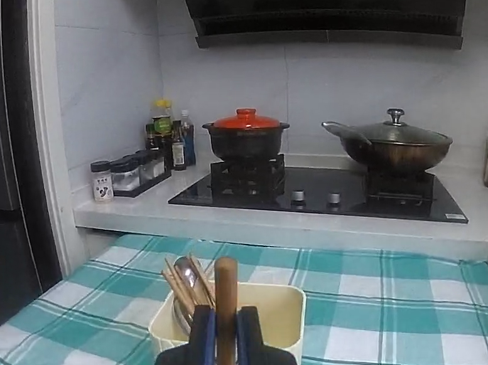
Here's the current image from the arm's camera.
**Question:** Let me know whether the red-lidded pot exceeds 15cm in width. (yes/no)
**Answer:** yes

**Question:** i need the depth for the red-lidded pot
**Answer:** 101.2cm

